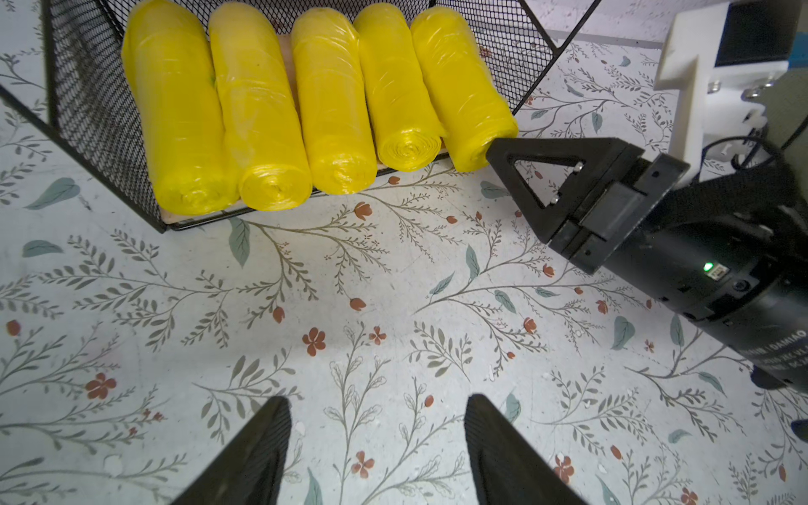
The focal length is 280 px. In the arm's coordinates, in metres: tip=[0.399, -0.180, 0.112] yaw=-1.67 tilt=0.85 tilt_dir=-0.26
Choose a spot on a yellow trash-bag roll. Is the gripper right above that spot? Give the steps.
Yellow trash-bag roll: pixel (166, 49)
Spot straight below the gripper: (357, 389)
Offset right in the picture: about -0.134 m
Offset up in the picture: about 0.192 m
Picture right, in the arm's axes = (cos(yaw), sin(yaw)) = (cos(-1.67), sin(-1.67)) = (-0.099, -0.995)
Picture up, in the arm's axes = (-sin(yaw), cos(yaw)) = (0.995, -0.099)
Move = offset right * picture right + offset up * picture up = -0.134 * (-0.099, -0.995) + 0.192 * (0.995, -0.099) = (0.204, 0.114) m
Target = tip + move = (0.399, -0.180) + (0.204, 0.114) = (0.603, -0.066) m
Length of the move = sqrt(0.204^2 + 0.114^2) = 0.234 m
Lined up (within 0.02 m)? 0.234 >= 0.02, so no
